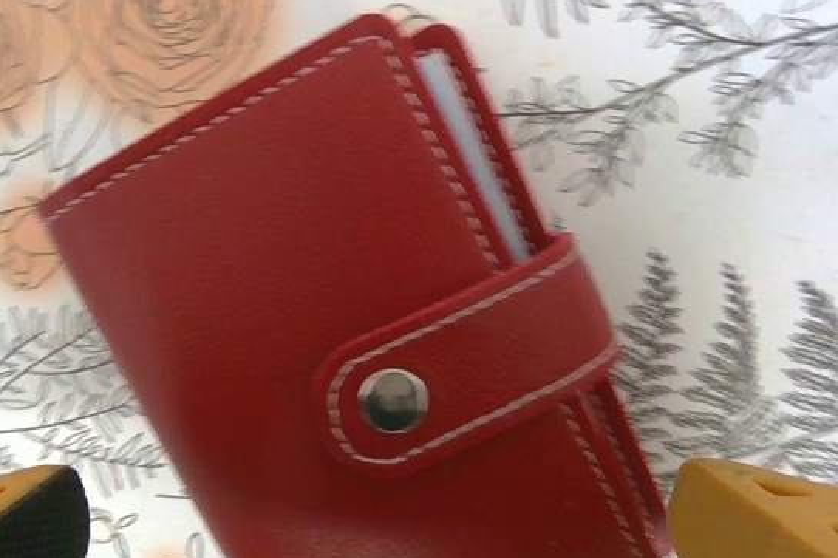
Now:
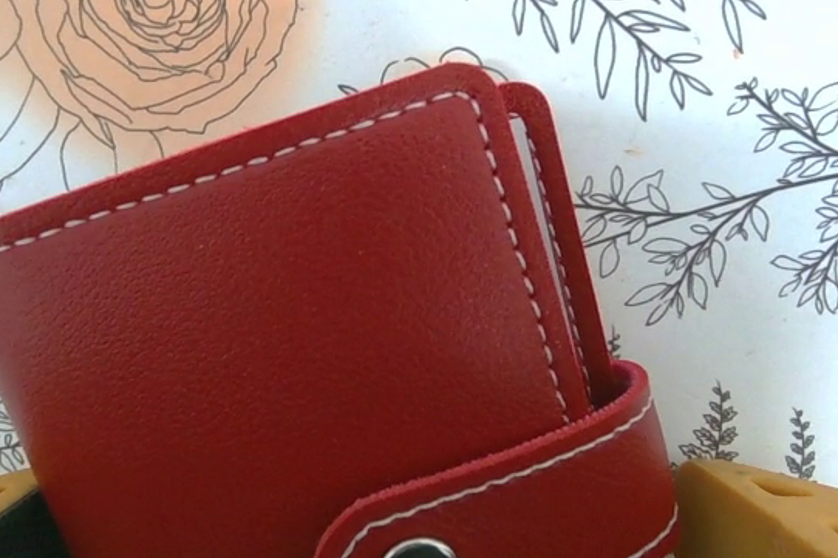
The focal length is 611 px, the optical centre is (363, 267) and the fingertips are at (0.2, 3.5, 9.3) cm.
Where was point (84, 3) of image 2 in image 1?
[118, 18]
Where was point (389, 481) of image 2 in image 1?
[361, 331]
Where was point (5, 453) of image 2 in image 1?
[97, 370]
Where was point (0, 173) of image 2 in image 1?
[72, 154]
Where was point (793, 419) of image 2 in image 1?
[723, 272]
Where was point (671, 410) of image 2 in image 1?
[613, 276]
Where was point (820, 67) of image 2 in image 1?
out of view
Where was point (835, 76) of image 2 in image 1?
out of view
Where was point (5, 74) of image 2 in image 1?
[72, 80]
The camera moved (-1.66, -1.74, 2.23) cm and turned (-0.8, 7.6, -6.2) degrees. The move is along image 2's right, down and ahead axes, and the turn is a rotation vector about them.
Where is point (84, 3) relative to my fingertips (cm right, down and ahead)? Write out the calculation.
Same point in image 1: (118, 18)
Lens distortion: small
Corrected for the turn = (118, 18) rotated by (0.8, -7.6, 6.2) degrees = (48, -39)
Shift in y = -39 - 3 = -42 px
Pixels from centre = -39 - 267 = -306 px
Depth = (focal length · move down - pixels from centre · move ahead) / shift = (611 · (-1.74) - (-306) · 2.23) / (-42) = (-1063.14 - (-682.38)) / (-42) = -380.76 / (-42) = 9.1 cm
Right of the camera = (x - centre x) · depth / focal length = (84 - 363) · 9.1 / 611 = -4.2 cm
Down from the camera = (y - centre y) · depth / focal length = (3 - 267) · 9.1 / 611 = -3.9 cm
From the fingertips = (right, down, depth) - fingertips = (-4.2, -3.9, 9.1) - (0.2, 3.5, 9.3) = (-4.4, -7.4, -0.2) cm
Between the fingers? no
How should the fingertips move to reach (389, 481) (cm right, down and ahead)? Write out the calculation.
Same point in image 1: (361, 331)
Lens distortion: small
Corrected for the turn = (361, 331) rotated by (0.8, -7.6, 6.2) degrees = (273, 318)
Shift in y = 318 - 481 = -163 px
Pixels from centre = 318 - 267 = 51 px
Depth = (focal length · move down - pixels from centre · move ahead) / shift = (611 · (-1.74) - 51 · 2.23) / (-163) = (-1063.14 - 113.73) / (-163) = -1176.87 / (-163) = 7.2 cm
Right of the camera = (x - centre x) · depth / focal length = (389 - 363) · 7.2 / 611 = 0.3 cm
Down from the camera = (y - centre y) · depth / focal length = (481 - 267) · 7.2 / 611 = 2.5 cm
From the fingertips = (right, down, depth) - fingertips = (0.3, 2.5, 7.2) - (0.2, 3.5, 9.3) = (0.1, -1.0, -2.1) cm
Between the fingers? maybe
